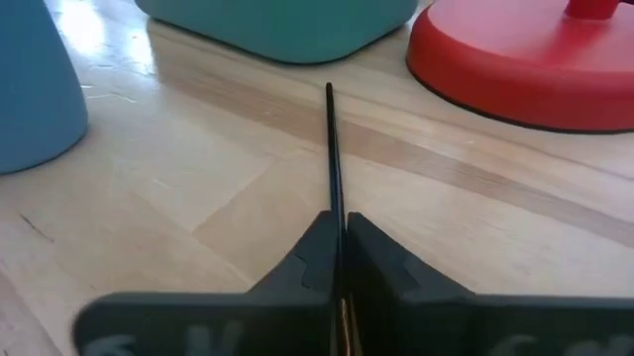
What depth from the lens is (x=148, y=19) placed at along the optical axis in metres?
0.27

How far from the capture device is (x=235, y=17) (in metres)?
0.20

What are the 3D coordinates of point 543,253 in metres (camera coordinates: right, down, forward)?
(0.071, 0.023, 0.099)

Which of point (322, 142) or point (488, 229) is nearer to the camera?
point (488, 229)

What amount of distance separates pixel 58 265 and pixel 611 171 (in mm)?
201

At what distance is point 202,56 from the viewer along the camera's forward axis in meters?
0.21

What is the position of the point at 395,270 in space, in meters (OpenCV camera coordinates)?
(0.017, 0.019, 0.068)

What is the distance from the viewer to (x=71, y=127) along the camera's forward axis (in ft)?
0.47

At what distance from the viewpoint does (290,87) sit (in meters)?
0.18

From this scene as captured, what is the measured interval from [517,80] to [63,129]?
0.21 m

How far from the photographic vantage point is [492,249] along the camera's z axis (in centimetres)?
10.1

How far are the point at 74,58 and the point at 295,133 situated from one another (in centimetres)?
17.9

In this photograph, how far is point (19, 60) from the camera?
0.12 m

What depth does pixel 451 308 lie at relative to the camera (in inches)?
1.73

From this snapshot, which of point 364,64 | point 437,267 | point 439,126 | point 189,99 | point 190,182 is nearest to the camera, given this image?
point 437,267

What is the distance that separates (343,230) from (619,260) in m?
0.08

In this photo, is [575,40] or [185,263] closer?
[185,263]

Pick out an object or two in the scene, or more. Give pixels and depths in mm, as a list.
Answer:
- blue cup [34, 89]: 126 mm
- thin dark paintbrush [331, 148]: 137 mm
